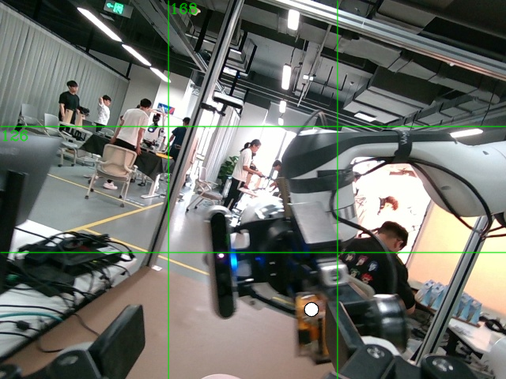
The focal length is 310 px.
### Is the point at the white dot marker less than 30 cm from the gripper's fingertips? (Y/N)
Y.

